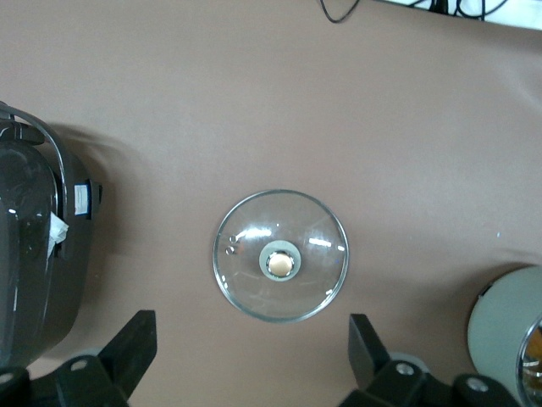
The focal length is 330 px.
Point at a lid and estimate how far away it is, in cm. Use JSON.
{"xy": [280, 254], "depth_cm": 52.7}
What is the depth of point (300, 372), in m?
0.596
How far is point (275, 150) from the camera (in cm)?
57.6
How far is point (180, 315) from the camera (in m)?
0.588
